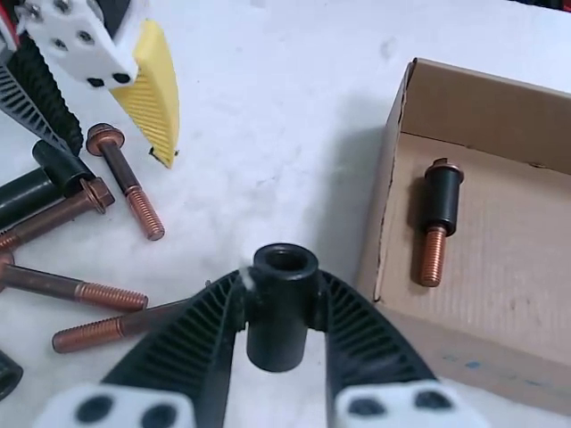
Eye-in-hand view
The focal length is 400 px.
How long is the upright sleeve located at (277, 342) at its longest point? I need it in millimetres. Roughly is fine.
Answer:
close to 41 mm
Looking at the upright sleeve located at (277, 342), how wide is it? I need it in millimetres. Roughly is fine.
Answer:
Around 21 mm across.
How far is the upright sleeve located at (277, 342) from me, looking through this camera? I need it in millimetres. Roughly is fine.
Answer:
Maybe 124 mm.
